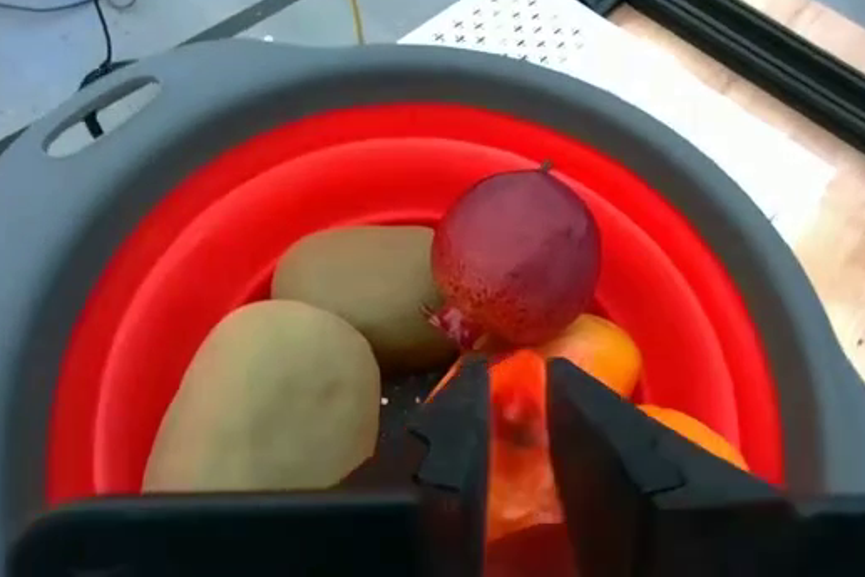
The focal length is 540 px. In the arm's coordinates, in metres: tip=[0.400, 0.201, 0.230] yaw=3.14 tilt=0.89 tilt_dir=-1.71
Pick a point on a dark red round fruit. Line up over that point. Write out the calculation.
Dark red round fruit: at (516, 255)
Where the gripper would land: (504, 390)
Offset right in the picture ≈ 0.004 m
Offset up in the picture ≈ 0.035 m
Picture right, in the arm's axes = (cos(yaw), sin(yaw)) = (cos(3.14), sin(3.14)) = (-1.000, 0.002)
Picture up, in the arm's axes = (-sin(yaw), cos(yaw)) = (-0.002, -1.000)
Move = offset right · picture right + offset up · picture up = 0.004 · (-1.000, 0.002) + 0.035 · (-0.002, -1.000) = (-0.004, -0.035) m
Goal = tip + move = (0.400, 0.201) + (-0.004, -0.035) = (0.396, 0.166) m
Length of the move = √((-0.004)² + (-0.035)²) = 0.035 m
Already lined up (within 0.02 m)? 0.035 ≥ 0.02, so no
